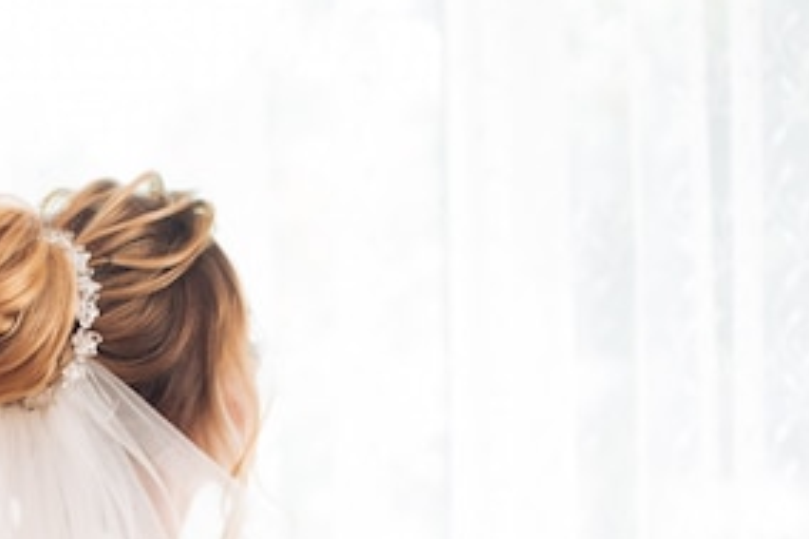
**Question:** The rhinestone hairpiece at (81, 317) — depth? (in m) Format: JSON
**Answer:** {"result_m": 1.06}

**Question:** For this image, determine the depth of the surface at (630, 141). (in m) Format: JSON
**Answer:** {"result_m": 1.59}

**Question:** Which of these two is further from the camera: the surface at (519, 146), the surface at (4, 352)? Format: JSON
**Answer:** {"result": "surface at (519, 146)"}

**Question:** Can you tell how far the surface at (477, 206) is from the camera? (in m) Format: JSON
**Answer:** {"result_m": 1.56}

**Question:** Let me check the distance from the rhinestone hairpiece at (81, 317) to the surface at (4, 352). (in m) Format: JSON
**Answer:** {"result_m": 0.07}

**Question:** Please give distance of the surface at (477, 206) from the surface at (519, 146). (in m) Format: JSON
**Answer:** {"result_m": 0.07}

